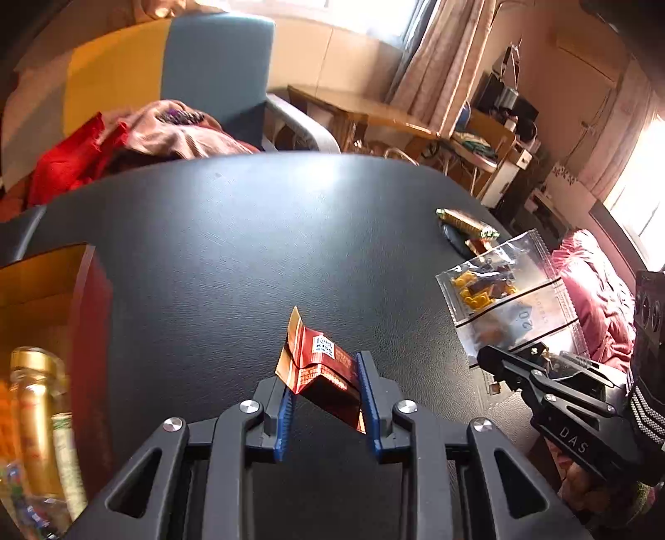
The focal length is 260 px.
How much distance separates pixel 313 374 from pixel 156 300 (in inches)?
6.55

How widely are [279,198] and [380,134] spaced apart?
133.9 centimetres

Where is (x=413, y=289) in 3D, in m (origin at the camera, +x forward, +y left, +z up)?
(0.266, -0.094, 0.001)

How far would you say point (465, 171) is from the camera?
60.83 inches

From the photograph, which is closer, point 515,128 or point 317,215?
point 317,215

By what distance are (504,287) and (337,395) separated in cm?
14.0

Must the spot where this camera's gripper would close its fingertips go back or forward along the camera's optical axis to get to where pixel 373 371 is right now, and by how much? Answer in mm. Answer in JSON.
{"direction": "back", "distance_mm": 30}

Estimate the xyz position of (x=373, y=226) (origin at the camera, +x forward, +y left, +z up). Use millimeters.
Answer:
(320, -60, 83)

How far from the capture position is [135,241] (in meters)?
0.211

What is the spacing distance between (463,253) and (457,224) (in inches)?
2.18

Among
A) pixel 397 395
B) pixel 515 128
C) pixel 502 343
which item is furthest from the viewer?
pixel 515 128

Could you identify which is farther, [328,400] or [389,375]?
[389,375]

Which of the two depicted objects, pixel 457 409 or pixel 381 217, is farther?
pixel 381 217

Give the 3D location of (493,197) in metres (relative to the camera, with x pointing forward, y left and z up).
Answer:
(1.717, -1.399, 0.779)

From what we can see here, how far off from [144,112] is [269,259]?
1.782ft

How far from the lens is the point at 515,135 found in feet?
4.035

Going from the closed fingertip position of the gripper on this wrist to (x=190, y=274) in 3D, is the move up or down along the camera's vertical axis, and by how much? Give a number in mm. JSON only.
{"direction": "up", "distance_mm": 49}

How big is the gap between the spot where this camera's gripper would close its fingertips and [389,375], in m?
0.090

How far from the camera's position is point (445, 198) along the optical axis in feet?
1.520

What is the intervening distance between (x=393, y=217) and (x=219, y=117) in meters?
0.737

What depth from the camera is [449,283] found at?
7.30 inches

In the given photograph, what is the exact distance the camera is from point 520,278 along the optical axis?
142 millimetres

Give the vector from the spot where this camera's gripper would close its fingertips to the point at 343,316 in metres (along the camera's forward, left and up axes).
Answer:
(0.091, -0.014, 0.012)

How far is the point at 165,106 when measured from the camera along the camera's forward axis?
40.5cm

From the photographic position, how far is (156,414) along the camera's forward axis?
130 mm

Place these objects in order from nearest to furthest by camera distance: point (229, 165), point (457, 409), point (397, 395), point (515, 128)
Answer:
point (397, 395), point (457, 409), point (229, 165), point (515, 128)

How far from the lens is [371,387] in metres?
0.090
